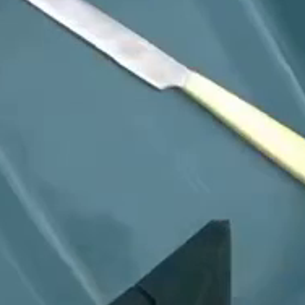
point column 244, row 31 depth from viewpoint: 263mm
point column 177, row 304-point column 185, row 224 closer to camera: point column 177, row 304
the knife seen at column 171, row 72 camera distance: 250mm
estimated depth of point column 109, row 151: 242mm
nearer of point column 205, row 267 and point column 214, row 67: point column 205, row 267
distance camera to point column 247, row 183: 255mm
